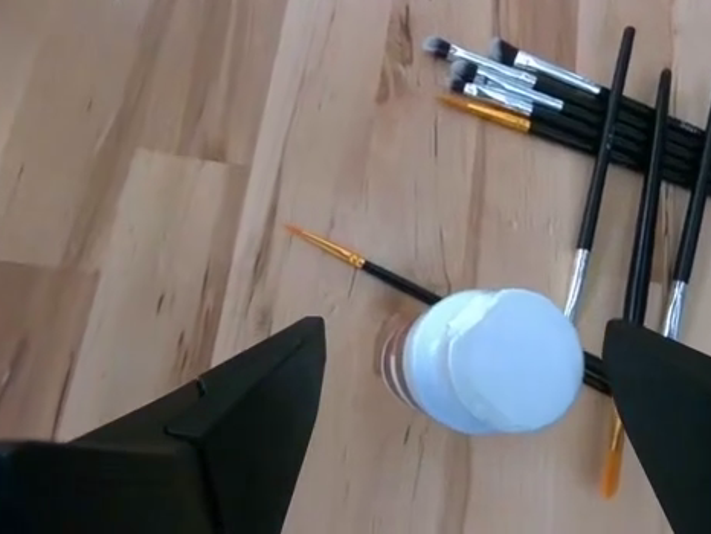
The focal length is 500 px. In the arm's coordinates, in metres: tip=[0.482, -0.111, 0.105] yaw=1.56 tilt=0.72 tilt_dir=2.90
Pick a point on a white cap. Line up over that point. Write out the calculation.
White cap: at (496, 359)
Going straight down, the gripper lands at: (465, 349)
Offset right in the image ≈ 0.001 m
Offset up in the image ≈ -0.005 m
Image right, in the arm's axes = (cos(yaw), sin(yaw)) = (cos(1.56), sin(1.56)) = (0.011, 1.000)
Image up, in the arm's axes = (-sin(yaw), cos(yaw)) = (-1.000, 0.011)
Move = offset right × image right + offset up × image up = 0.001 × (0.011, 1.000) + (-0.005) × (-1.000, 0.011) = (0.005, 0.001) m
Target = tip + move = (0.482, -0.111) + (0.005, 0.001) = (0.487, -0.110) m
Length of the move = √(0.005² + 0.001²) = 0.005 m
Already lined up (within 0.02 m)? 0.005 < 0.02, so yes
